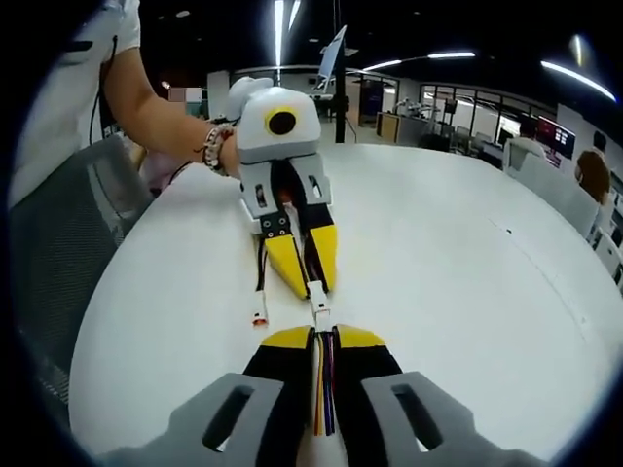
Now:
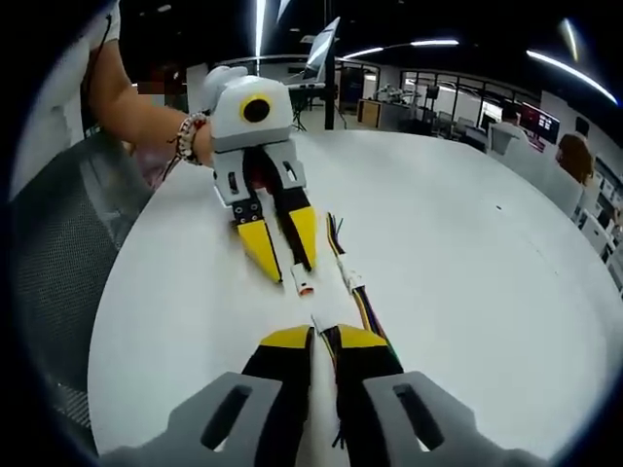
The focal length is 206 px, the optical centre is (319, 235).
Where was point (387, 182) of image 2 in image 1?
[388, 199]
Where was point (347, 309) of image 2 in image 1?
hidden
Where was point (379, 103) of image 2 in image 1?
[397, 117]
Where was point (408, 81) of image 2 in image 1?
[426, 94]
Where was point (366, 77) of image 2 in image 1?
[385, 90]
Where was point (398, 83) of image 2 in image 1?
[417, 96]
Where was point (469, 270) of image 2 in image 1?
[467, 305]
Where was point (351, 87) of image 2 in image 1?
[371, 99]
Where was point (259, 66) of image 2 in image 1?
[280, 76]
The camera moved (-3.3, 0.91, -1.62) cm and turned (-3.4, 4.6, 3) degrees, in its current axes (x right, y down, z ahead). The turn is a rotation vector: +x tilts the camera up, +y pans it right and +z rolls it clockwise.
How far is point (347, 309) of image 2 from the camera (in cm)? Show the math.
Same point in image 1: hidden, so can't triangulate
Estimated depth ≈ 13.9 cm
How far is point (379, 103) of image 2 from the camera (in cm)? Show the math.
Same point in image 1: (397, 117)
Lens distortion: too large to triangulate
Estimated depth ≈ 406.8 cm
